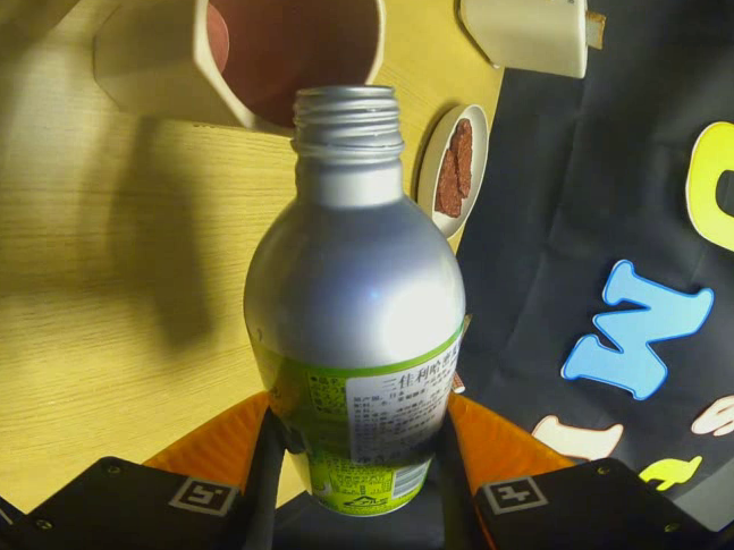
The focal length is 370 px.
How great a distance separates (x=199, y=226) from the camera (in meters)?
0.237

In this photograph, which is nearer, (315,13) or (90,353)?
(315,13)

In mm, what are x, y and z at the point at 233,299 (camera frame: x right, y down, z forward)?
(-108, 24, 288)

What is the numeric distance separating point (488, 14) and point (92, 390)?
605 millimetres

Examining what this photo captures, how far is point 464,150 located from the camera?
495mm

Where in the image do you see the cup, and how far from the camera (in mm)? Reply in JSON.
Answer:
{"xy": [247, 28], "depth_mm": 164}

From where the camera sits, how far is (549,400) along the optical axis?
0.718 m

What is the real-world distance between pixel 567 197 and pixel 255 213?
615mm

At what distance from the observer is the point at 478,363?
79.1 centimetres

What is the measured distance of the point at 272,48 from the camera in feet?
0.539

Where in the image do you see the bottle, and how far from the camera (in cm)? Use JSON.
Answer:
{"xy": [355, 301], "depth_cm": 8.1}

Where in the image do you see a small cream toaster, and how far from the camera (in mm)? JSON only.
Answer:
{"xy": [528, 17], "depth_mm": 309}

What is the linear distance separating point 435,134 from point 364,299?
1.328 feet

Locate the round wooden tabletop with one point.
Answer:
(15, 255)

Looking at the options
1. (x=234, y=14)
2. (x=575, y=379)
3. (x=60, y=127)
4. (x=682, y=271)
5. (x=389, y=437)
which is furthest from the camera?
(x=575, y=379)

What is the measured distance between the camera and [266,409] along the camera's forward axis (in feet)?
0.424

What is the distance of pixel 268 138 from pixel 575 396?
0.811m

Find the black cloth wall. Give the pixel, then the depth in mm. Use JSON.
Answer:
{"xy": [593, 165], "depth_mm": 599}

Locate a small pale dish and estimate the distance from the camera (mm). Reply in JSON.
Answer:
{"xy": [454, 167], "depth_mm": 492}

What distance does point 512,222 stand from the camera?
705 millimetres

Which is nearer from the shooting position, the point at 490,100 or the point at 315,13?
the point at 315,13

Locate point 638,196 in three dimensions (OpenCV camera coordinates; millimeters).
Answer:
(527, -161, 566)

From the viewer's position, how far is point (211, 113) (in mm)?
115
